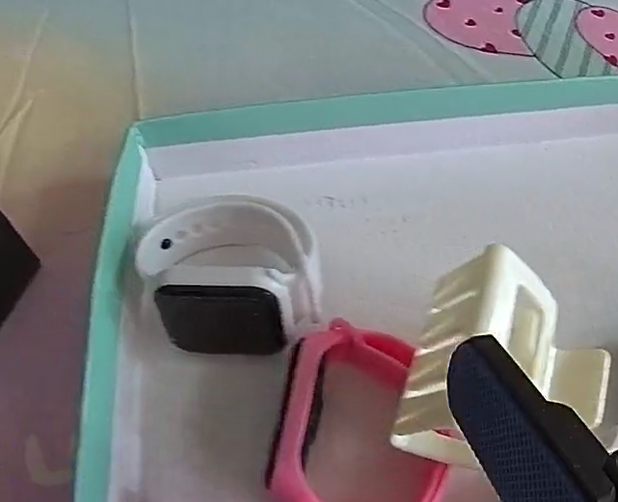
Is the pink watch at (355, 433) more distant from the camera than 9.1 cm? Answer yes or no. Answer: yes
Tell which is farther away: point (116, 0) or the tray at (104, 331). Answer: point (116, 0)
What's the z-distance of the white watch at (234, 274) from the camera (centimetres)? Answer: 16 cm
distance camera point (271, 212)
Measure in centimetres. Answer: 18 cm
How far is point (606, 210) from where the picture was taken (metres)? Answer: 0.21 m
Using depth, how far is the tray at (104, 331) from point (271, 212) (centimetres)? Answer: 6 cm
